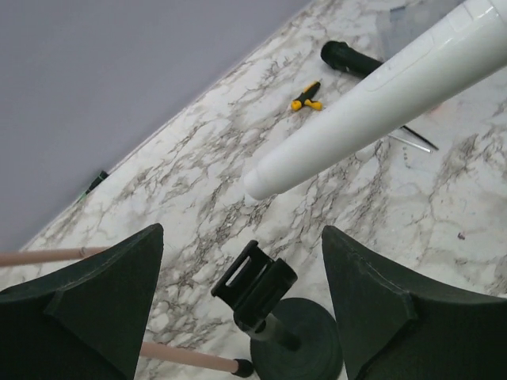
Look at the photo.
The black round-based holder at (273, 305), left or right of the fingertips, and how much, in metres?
right: 0.019

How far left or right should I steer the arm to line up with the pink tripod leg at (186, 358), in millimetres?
left: 64

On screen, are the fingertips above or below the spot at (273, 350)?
above

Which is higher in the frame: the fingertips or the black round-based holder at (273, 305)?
the fingertips

